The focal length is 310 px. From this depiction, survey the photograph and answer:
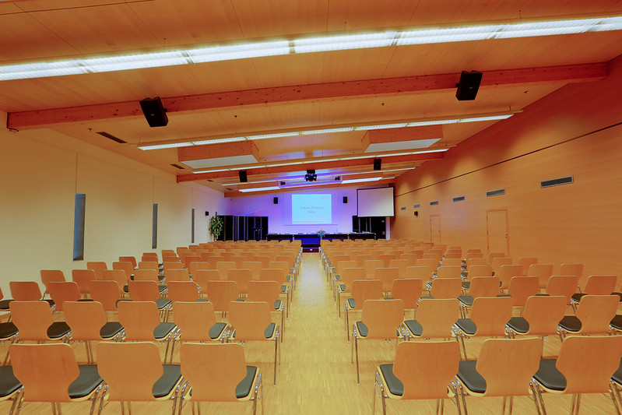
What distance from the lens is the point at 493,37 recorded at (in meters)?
3.87

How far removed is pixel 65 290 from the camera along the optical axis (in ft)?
14.1

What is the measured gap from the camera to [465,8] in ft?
12.7

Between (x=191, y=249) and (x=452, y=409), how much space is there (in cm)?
957

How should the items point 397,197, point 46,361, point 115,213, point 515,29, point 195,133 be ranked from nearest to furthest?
point 46,361
point 515,29
point 195,133
point 115,213
point 397,197

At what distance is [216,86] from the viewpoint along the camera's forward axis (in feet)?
18.0

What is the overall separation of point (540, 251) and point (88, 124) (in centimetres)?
1087

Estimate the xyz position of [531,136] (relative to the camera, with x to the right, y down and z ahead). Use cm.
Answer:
(546, -176, 774)

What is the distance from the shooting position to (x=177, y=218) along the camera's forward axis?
14.0 m

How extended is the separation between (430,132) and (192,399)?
8.63 meters

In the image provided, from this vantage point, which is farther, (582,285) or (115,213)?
(115,213)

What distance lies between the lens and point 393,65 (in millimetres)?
5117

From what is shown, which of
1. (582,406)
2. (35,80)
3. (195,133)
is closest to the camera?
(582,406)

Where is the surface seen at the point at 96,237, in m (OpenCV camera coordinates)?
(-6.04, 0.86, 8.80)

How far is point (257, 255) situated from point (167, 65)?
16.7 ft

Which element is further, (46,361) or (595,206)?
(595,206)

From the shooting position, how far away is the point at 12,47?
397 centimetres

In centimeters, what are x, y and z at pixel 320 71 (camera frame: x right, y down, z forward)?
(15, -225, 516)

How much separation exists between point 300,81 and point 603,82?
554 centimetres

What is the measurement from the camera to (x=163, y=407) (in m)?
2.85

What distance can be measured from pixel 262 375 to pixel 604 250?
20.9 feet

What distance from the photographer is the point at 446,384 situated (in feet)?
6.98
